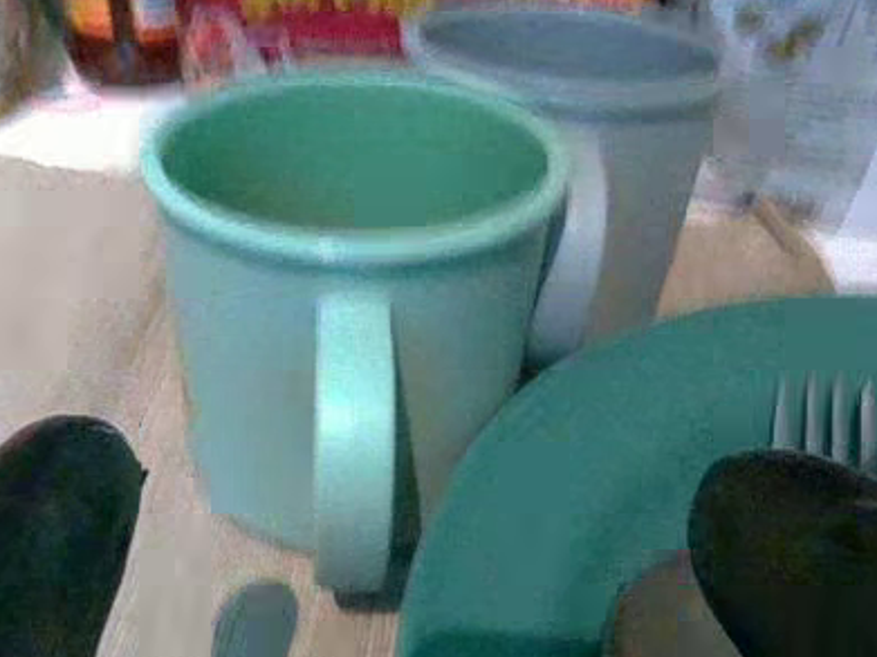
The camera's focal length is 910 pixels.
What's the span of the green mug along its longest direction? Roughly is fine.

Best guess, 0.10 meters.

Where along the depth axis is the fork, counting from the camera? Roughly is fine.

Looks like 0.20 meters.

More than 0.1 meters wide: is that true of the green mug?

No.

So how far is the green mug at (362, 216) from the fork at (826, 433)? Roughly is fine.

Straight line: 0.11 meters.

